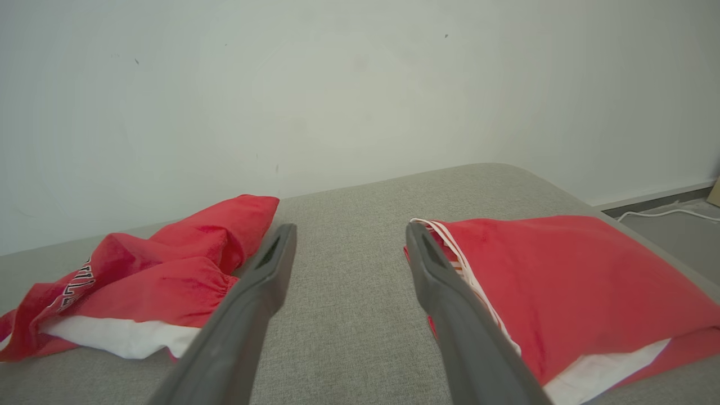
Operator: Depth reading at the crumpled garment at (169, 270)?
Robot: Estimated at 7.8 inches.
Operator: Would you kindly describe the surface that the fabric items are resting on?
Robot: They are resting on a flat surface covered in grey fabric, next to a plain pale wall.
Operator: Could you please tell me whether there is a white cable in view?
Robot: Yes, a white cable is visible at the right side of the photo.
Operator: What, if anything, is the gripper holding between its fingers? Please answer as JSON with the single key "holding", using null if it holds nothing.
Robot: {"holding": null}
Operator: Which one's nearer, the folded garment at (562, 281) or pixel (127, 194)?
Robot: Closer: the folded garment at (562, 281)
